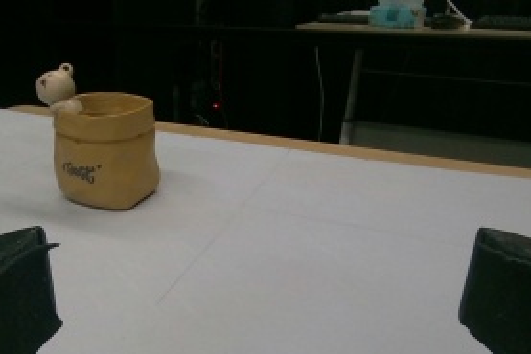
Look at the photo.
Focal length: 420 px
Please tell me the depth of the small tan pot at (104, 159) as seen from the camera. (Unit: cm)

30.8 cm.

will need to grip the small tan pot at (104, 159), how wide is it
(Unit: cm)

7.7 cm.

